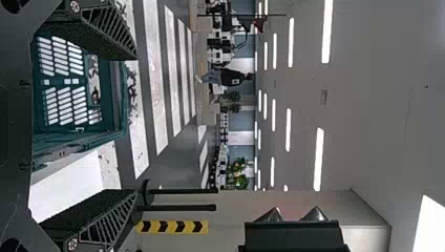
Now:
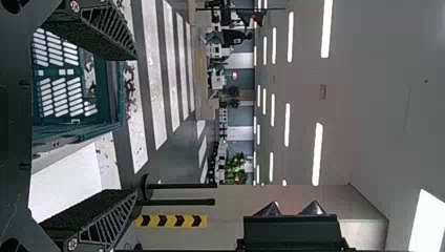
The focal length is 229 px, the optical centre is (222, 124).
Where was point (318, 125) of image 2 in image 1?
[319, 130]
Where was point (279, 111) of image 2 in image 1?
[280, 116]
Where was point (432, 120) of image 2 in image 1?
[434, 125]
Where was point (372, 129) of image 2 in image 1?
[373, 135]
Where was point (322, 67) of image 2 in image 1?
[323, 72]
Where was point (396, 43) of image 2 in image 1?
[396, 49]
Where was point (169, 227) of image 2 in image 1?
[170, 233]
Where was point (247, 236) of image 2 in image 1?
[248, 243]
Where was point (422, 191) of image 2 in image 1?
[424, 197]
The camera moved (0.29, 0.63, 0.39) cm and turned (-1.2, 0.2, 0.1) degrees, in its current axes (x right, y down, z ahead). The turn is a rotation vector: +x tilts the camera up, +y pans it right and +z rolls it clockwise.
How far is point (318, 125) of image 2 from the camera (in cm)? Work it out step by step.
Same point in image 1: (319, 130)
Lens distortion: small
Corrected for the turn = (319, 130) rotated by (1.2, -0.2, -0.1) degrees = (318, 125)
Shift in x = 318 - 318 = 0 px, too small to triangulate
Depth by eye ≈ 411.3 cm
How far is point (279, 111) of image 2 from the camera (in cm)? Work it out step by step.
Same point in image 1: (280, 116)
Lens distortion: small
Corrected for the turn = (280, 116) rotated by (1.2, -0.2, -0.1) degrees = (279, 111)
Shift in x = 279 - 279 = 0 px, too small to triangulate
Depth by eye ≈ 736.5 cm
